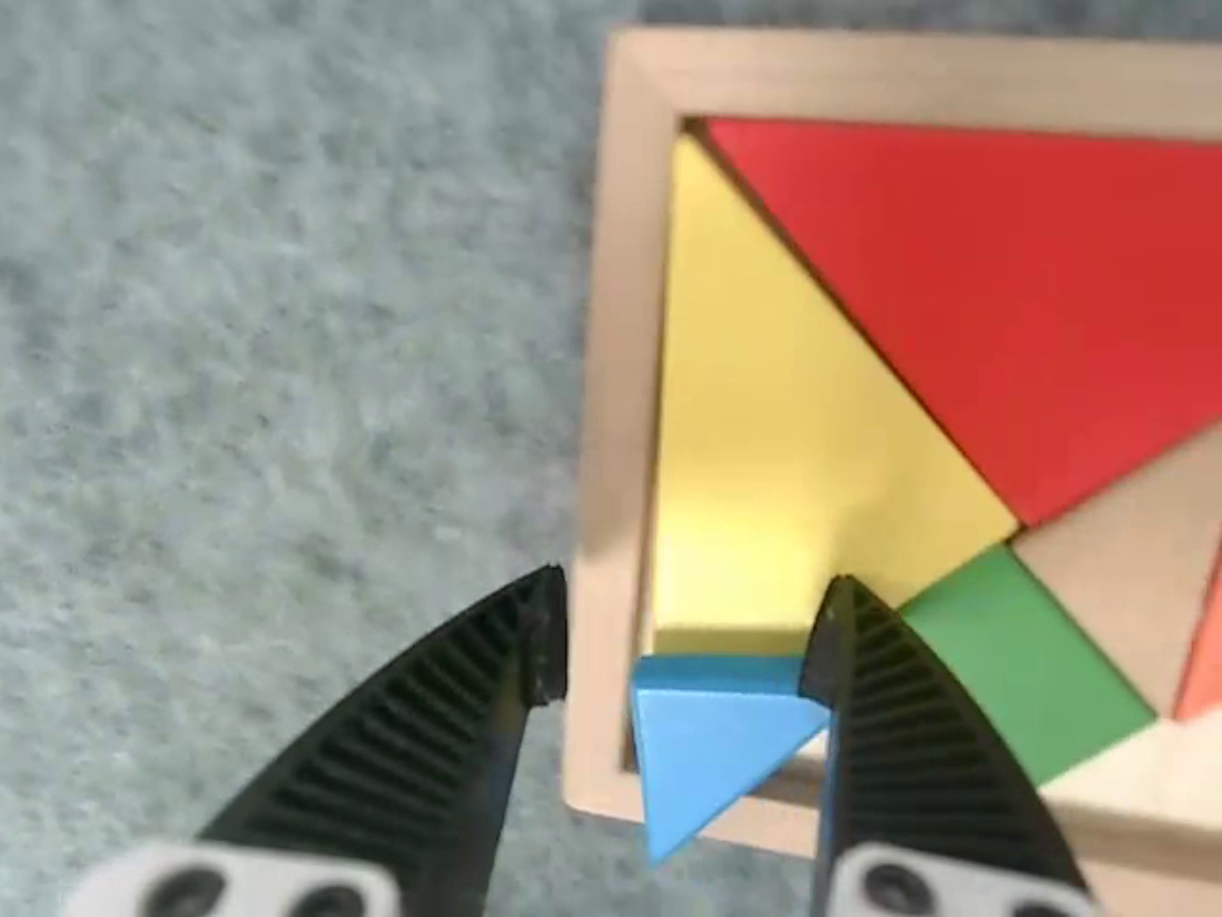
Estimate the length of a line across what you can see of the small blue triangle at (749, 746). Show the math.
Real span ≈ 2.7 cm
Opposite edges: (639, 760), (813, 739)
Span in pixels = √((813 − 639)² + (760 − 739)²) = 175 px
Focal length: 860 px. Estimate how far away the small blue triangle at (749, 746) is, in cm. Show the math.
Distance from the camera = focal length × real span ÷ span in pixels = 860 × 2.7 ÷ 175 = 13.3 cm
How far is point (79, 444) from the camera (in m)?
0.16
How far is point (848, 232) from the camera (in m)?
0.11
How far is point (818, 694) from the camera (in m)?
0.12
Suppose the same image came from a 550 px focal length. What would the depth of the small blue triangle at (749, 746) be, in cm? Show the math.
Distance from the camera = focal length × real span ÷ span in pixels = 550 × 2.7 ÷ 175 = 8.5 cm
